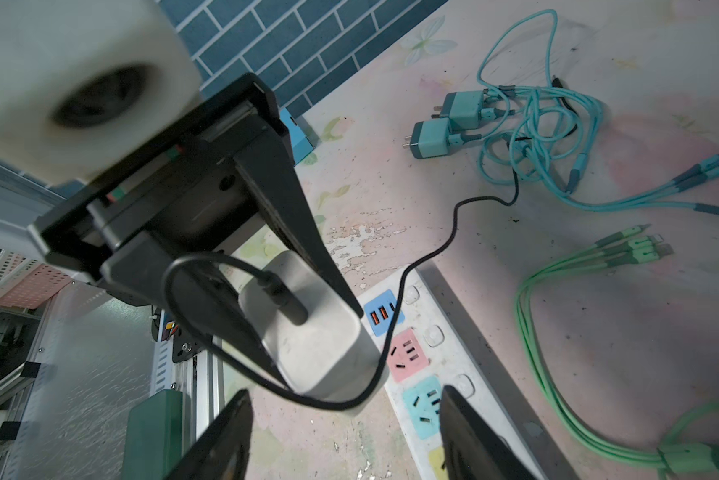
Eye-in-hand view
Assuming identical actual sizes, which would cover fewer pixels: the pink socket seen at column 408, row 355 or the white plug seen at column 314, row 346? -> the pink socket
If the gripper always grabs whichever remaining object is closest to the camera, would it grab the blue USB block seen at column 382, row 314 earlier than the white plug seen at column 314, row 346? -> no
